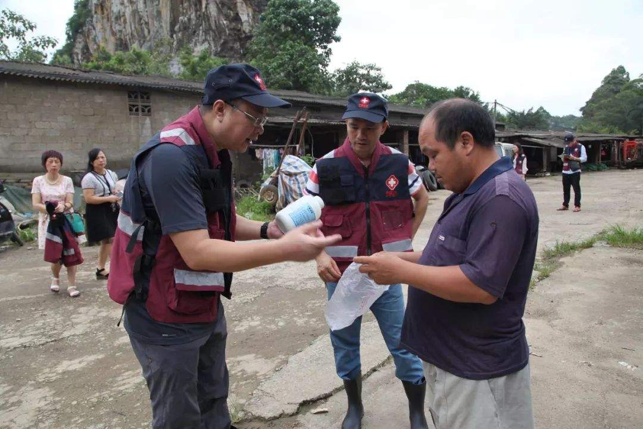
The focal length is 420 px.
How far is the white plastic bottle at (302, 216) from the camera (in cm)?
174.1
